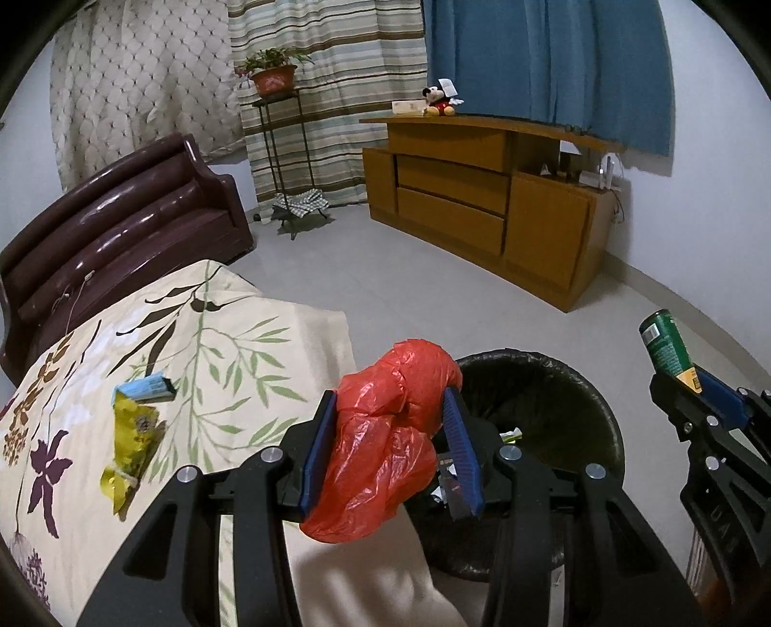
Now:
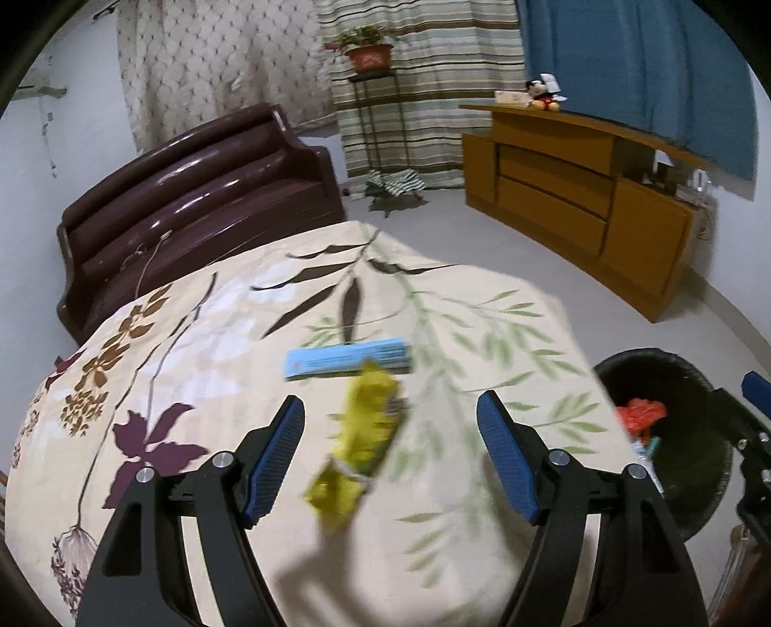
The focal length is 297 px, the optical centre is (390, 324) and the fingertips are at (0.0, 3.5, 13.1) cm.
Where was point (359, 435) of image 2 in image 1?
[119, 444]
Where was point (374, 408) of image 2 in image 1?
[130, 426]
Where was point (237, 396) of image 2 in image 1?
[89, 422]
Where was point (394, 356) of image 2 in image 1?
[159, 386]
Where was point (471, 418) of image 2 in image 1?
[196, 436]
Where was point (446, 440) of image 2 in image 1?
[179, 453]
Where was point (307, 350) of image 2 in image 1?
[124, 384]
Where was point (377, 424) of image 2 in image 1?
[134, 438]
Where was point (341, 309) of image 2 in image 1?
[152, 349]
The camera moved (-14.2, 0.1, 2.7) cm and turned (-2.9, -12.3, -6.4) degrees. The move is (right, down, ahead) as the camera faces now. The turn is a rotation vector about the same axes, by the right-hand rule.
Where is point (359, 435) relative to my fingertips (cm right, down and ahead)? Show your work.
Match in image 1: (119, 444)
Lens distortion: too large to triangulate
Depth by eye ≈ 13.7 cm
Right of the camera ≈ -1.5 cm
Down from the camera ≈ 5.4 cm
From the fingertips = (right, down, depth) - fingertips = (-1.5, 5.4, 13.7) - (0.0, 3.5, 13.1) = (-1.5, 1.9, 0.6) cm
Would closing now pinch that exact spot? no
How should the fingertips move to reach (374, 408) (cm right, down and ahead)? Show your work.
Match in image 1: (130, 426)
Lens distortion: too large to triangulate
Depth by eye ≈ 14.3 cm
Right of the camera ≈ -0.8 cm
Down from the camera ≈ 4.2 cm
From the fingertips = (right, down, depth) - fingertips = (-0.8, 4.2, 14.3) - (0.0, 3.5, 13.1) = (-0.8, 0.7, 1.2) cm
Would closing now pinch that exact spot? maybe
